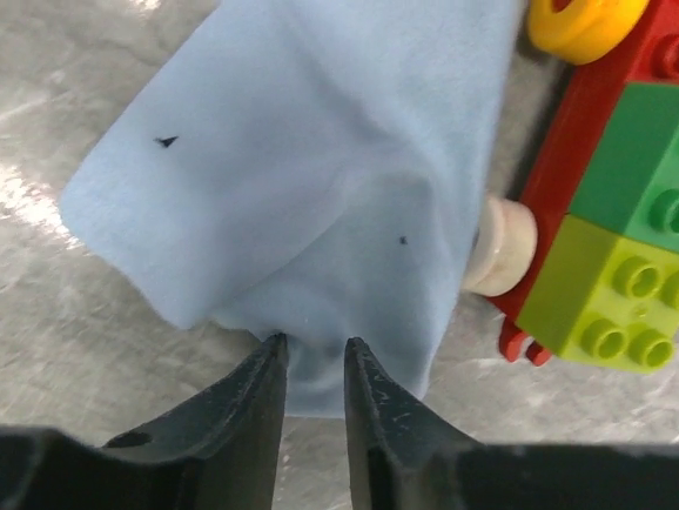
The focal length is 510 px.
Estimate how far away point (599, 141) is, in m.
0.119
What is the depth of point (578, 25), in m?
0.115
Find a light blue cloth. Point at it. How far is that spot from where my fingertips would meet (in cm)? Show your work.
Where the fingertips would meet: at (313, 344), depth ≈ 14.9 cm
Light blue cloth: at (308, 176), depth ≈ 12.5 cm
Forward = object depth - fingertip depth = 12.5 - 14.9 = -2.4 cm
Right of the fingertips ≈ 0.0 cm
Down from the fingertips ≈ -4.4 cm
Total distance = sqrt(forward^2 + right^2 + down^2) = sqrt((-2.4)^2 + 0.0^2 + (-4.4)^2) = 5.0 cm
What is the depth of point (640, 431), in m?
0.215
